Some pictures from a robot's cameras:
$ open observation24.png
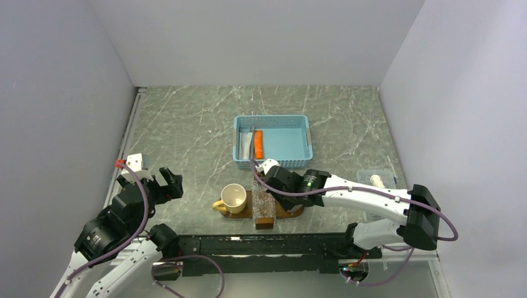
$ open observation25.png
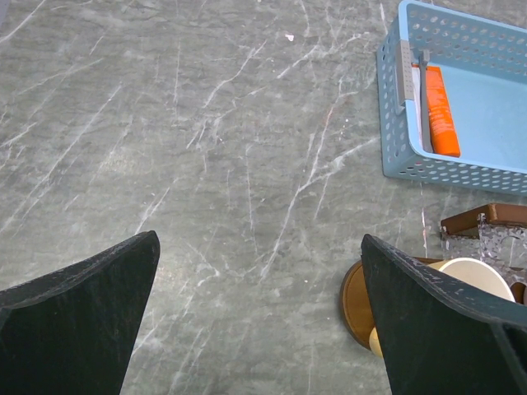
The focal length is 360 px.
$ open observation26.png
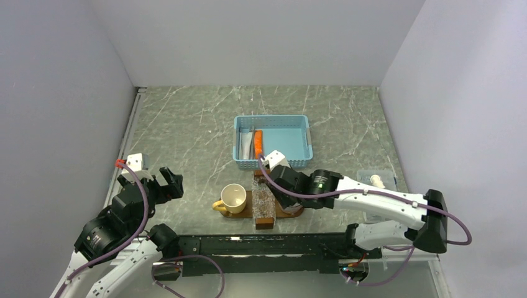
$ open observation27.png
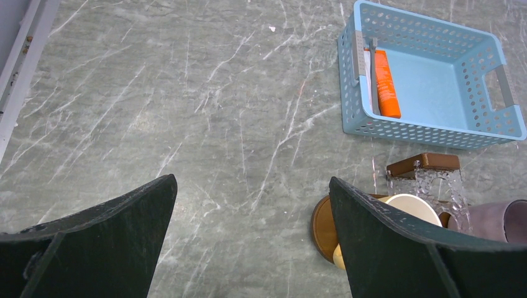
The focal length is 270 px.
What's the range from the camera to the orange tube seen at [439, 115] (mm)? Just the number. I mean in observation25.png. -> 451
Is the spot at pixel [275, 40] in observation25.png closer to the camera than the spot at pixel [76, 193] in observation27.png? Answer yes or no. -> No
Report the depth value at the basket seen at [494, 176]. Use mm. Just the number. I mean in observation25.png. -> 402
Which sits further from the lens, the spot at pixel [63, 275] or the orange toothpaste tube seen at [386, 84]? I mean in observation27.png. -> orange toothpaste tube seen at [386, 84]
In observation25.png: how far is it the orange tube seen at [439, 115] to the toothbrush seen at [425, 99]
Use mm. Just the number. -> 31
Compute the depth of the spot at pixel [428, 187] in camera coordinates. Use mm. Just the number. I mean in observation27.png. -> 345
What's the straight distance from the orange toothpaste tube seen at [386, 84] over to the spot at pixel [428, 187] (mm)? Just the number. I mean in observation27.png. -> 200
